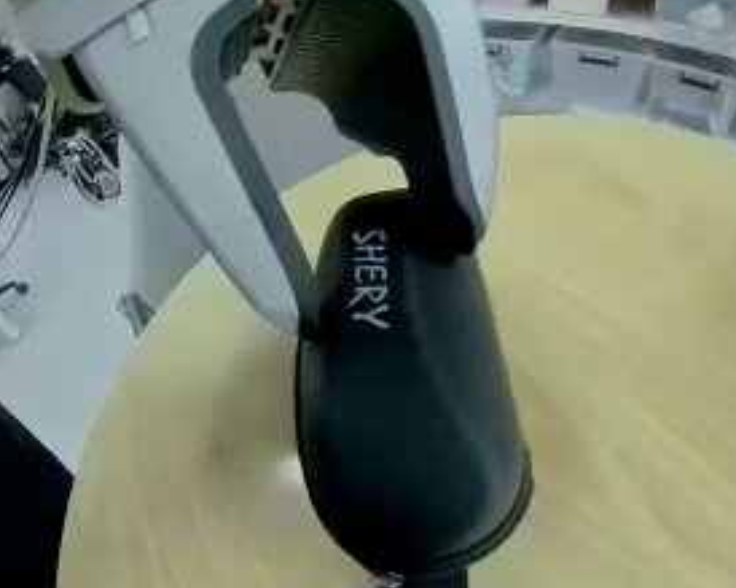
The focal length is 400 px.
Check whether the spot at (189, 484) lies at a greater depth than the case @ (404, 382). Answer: Yes
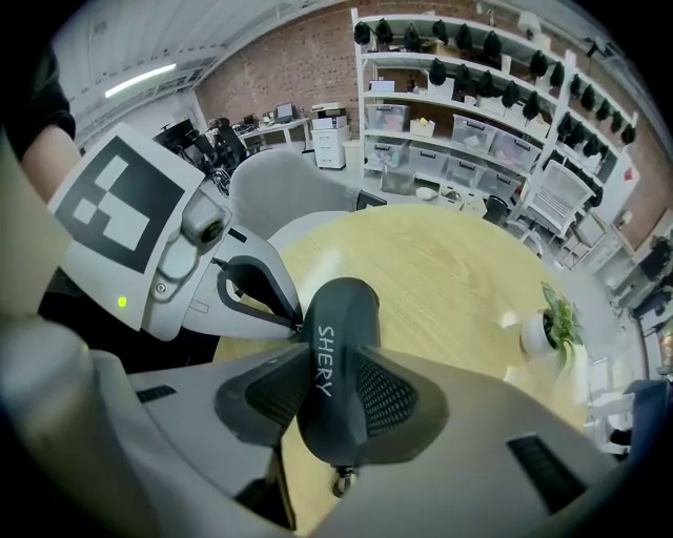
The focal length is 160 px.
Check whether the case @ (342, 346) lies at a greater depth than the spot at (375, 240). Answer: No
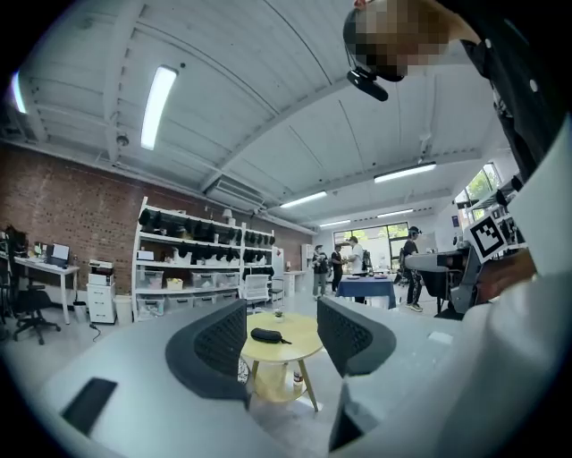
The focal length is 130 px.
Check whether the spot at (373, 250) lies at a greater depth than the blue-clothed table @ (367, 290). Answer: Yes
